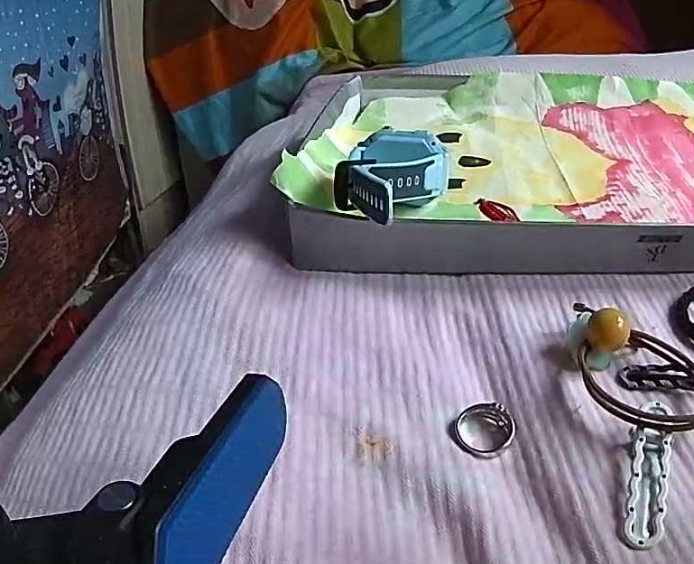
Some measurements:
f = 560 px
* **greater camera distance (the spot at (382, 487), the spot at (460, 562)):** The spot at (382, 487)
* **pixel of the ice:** Ice not found
